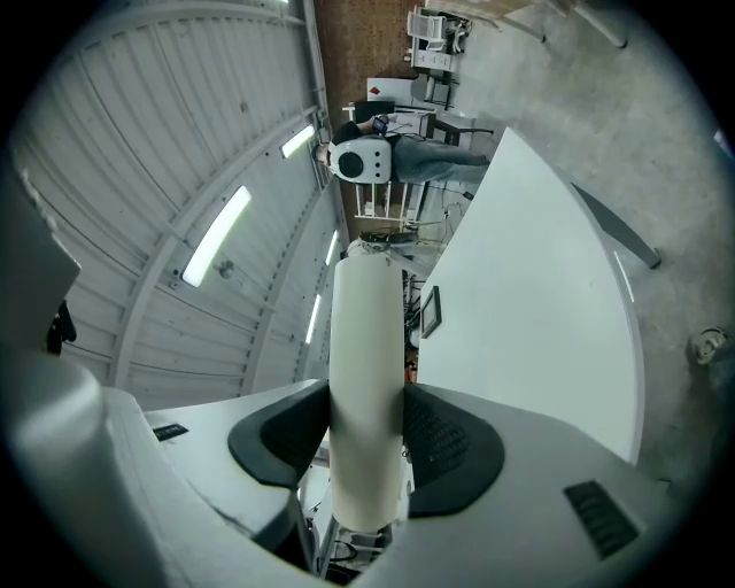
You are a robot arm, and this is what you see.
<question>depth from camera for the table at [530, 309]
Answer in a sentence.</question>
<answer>Looking through the camera, the table at [530, 309] is about 5.7 inches away.</answer>
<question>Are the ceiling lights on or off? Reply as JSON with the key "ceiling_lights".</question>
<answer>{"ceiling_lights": "on"}</answer>
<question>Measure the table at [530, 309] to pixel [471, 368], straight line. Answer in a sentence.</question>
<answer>In the real scene, the table at [530, 309] and pixel [471, 368] are separated by 5.7 inches, point to point.</answer>
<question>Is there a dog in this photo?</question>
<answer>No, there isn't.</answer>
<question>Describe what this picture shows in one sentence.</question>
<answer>A gripper with black finger pads holds a cream-coloured cylindrical object beside a white table in a workshop-like room, with a person standing in the background, all seen sideways through a fisheye lens.</answer>
